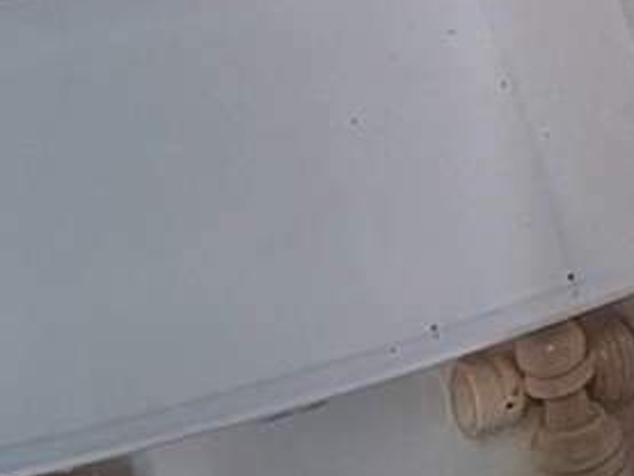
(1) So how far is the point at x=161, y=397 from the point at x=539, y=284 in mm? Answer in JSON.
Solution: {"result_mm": 71}
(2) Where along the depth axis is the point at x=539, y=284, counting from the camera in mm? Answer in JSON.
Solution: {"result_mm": 142}
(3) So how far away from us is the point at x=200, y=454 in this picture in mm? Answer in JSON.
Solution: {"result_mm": 124}
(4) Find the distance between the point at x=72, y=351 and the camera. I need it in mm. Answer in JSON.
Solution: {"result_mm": 121}
